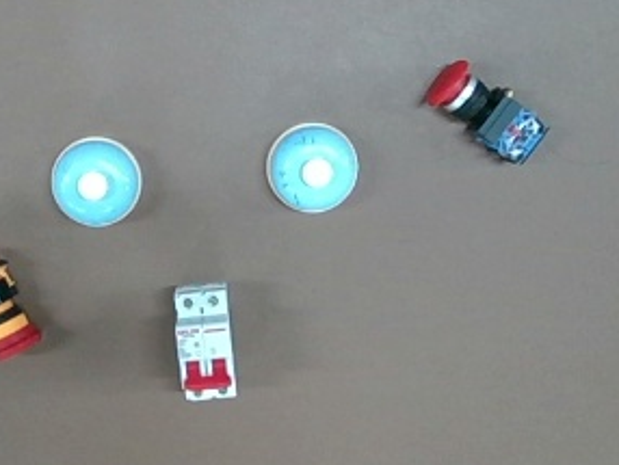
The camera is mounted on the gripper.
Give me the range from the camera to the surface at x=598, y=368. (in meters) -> About 0.651 m
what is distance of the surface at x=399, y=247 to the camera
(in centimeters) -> About 62.3 cm
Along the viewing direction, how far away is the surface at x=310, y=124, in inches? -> About 23.7 in
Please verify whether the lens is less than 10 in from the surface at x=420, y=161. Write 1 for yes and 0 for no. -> 0
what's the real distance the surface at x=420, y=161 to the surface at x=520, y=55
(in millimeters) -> About 102 mm
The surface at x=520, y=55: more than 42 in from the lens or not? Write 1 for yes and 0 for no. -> 0
